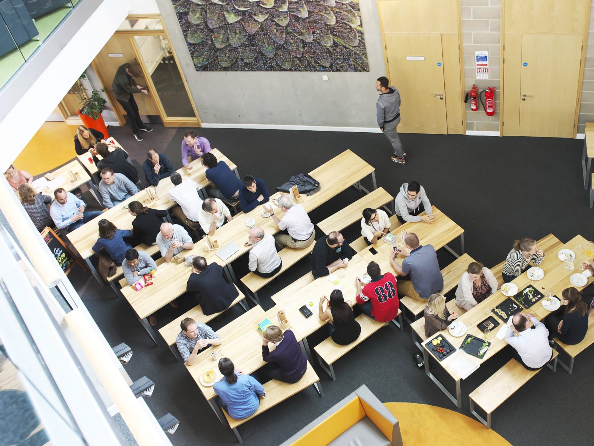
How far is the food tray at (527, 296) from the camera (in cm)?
695.3
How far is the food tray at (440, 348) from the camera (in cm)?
653.5
